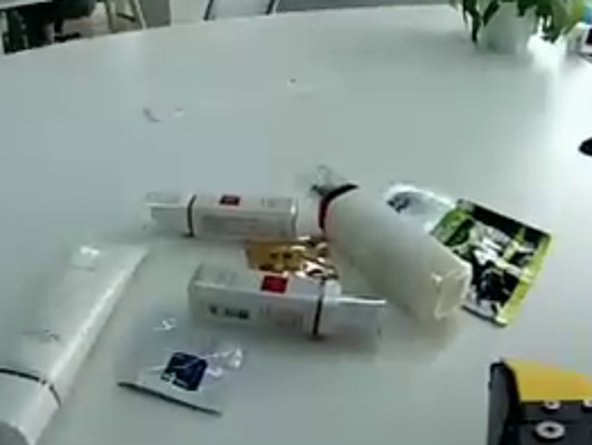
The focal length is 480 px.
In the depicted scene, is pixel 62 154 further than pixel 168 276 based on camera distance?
Yes

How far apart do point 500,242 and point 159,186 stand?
1.032 feet

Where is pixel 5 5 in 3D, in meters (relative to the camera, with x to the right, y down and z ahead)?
(-1.402, -1.046, 1.833)

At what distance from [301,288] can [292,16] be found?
1144mm

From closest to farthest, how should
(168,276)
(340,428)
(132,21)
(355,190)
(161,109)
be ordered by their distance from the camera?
(340,428), (168,276), (355,190), (161,109), (132,21)

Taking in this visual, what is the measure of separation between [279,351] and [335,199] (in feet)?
0.428

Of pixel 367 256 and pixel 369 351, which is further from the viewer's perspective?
pixel 367 256

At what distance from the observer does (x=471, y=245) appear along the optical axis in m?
0.374

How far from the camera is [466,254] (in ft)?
1.196

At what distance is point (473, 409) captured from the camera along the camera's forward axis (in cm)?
24.9

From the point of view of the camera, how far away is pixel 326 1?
333.5cm

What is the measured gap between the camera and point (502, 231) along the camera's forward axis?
15.31 inches

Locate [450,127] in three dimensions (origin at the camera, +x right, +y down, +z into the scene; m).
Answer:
(0.206, -0.117, 0.594)

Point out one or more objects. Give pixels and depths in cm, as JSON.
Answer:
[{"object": "small blue-and-white sachet", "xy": [175, 371], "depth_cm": 26.3}, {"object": "fat white bottle", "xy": [387, 245], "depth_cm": 32.7}, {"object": "long white tube", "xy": [59, 337], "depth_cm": 23.9}, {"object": "green-black sachet", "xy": [491, 249], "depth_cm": 37.0}]

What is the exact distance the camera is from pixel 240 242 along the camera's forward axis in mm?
373

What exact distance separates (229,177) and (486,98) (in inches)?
18.61

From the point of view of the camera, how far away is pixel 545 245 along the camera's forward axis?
1.239 feet

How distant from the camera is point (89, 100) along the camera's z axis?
63.7 centimetres
